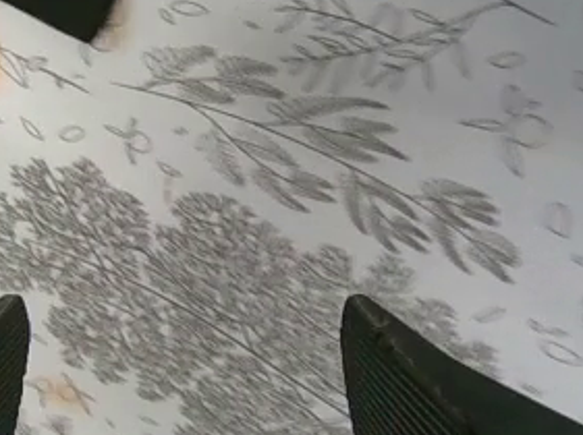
Input: The spot at (341,415) closer than 0.1 meters to the lens? Reply YES or NO.
Output: NO
Input: Give me the depth of the spot at (179,197). I need it in meters. Number only.
Output: 0.222
Input: the depth at the spot at (239,324) (meters)? Number only.
Output: 0.237
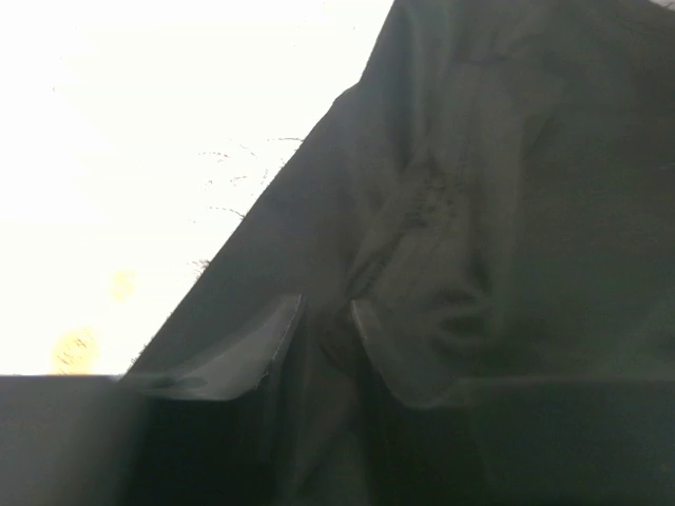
Input: The spot at (635,256) closer than 0.12 meters to the lens? Reply YES or NO.
Output: NO
Input: Give me the depth of the spot at (408,181). I need it in meters. Number only.
Output: 0.163
Input: the depth at the spot at (98,127) (meters)? Number only.
Output: 0.232
